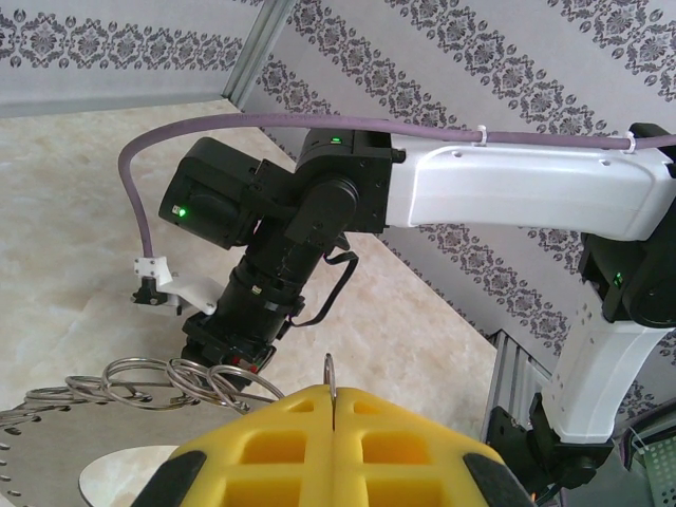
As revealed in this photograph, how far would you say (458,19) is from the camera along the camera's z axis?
0.659 meters

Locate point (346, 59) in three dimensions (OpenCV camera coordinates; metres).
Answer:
(0.030, -0.363, 0.761)

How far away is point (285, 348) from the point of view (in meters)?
0.488

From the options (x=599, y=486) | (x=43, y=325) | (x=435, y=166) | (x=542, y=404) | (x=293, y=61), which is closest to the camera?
(x=435, y=166)

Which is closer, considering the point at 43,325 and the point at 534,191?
the point at 534,191

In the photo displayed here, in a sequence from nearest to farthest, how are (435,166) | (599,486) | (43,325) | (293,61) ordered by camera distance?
(435,166)
(43,325)
(599,486)
(293,61)

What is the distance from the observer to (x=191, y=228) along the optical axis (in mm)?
302

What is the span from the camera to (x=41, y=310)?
1.194 feet

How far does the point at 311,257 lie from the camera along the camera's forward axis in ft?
1.019

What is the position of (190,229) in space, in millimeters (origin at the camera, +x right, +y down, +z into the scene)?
(-103, -20, 304)

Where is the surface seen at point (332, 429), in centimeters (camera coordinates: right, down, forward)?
(0.0, 3.0, 7.2)

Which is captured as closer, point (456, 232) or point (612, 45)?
point (612, 45)

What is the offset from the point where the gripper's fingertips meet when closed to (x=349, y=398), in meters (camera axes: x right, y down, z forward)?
(0.003, -0.006, -0.010)

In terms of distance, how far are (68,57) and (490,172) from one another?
0.565 meters

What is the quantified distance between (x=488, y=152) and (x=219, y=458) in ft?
0.822

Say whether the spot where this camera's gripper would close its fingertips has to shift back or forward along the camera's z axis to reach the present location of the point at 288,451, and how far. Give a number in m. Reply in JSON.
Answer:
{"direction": "back", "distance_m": 0.020}

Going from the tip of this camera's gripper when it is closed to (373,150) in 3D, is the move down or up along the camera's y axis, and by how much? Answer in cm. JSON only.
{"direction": "up", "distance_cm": 10.0}

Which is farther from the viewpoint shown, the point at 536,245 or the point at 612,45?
the point at 536,245

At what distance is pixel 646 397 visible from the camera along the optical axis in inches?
28.81

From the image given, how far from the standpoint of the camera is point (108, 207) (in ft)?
1.570

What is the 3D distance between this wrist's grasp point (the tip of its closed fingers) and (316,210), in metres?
0.183

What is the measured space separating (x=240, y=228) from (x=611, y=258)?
0.930 ft

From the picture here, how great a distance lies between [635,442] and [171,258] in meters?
0.853

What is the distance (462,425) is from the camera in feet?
1.860

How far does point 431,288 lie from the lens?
2.532 feet

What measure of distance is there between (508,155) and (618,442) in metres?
0.763

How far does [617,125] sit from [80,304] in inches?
29.28
